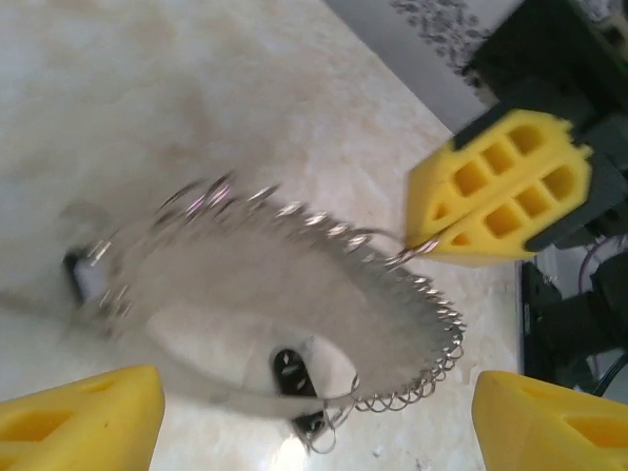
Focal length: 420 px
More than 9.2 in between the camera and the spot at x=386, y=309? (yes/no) no
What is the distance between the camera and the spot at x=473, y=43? 587 mm
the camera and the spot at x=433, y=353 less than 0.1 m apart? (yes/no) no
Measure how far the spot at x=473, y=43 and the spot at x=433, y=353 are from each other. 545 mm
